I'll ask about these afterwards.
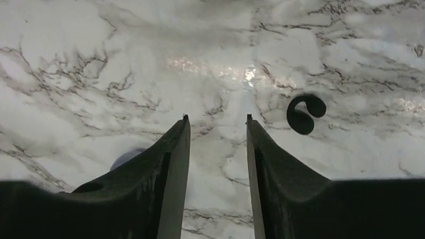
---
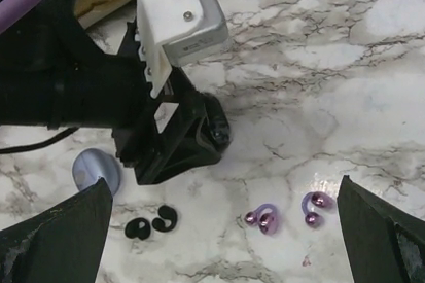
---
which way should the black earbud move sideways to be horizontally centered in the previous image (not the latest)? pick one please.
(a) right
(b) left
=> b
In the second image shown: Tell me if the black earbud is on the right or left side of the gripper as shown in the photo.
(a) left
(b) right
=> a
